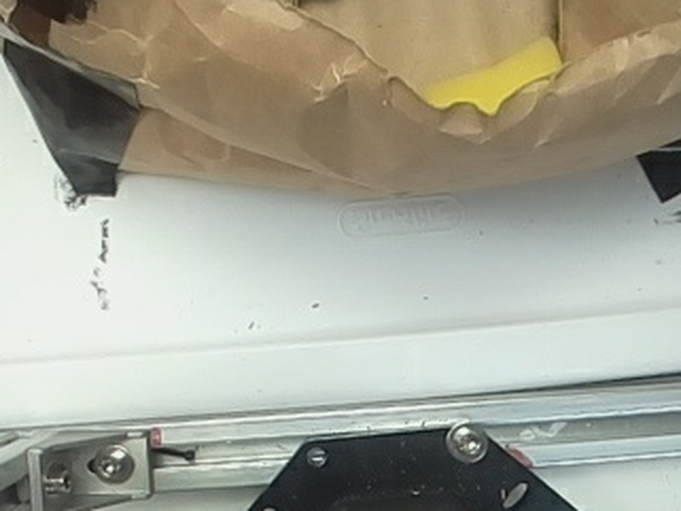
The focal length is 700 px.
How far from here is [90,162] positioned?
0.277 m

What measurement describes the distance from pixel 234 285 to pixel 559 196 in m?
0.138

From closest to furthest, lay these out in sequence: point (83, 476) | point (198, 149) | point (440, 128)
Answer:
point (440, 128) → point (198, 149) → point (83, 476)

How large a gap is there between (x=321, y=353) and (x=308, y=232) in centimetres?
5.0

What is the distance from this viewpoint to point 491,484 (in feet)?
0.787

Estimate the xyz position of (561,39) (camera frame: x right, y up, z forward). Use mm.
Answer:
(86, 84, 282)

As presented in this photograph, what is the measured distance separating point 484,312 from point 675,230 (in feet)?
0.282

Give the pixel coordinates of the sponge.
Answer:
(501, 79)

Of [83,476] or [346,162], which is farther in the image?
[83,476]

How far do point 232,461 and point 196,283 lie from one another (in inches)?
2.99

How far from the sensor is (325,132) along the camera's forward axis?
0.562ft

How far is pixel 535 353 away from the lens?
0.284 m

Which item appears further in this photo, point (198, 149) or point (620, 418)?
point (620, 418)

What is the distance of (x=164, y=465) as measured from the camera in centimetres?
28.4

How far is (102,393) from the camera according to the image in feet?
0.940

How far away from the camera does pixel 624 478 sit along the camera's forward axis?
0.284 m

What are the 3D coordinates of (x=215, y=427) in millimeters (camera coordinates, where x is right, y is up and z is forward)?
(-52, -71, 284)

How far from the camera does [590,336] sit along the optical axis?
28.5 centimetres
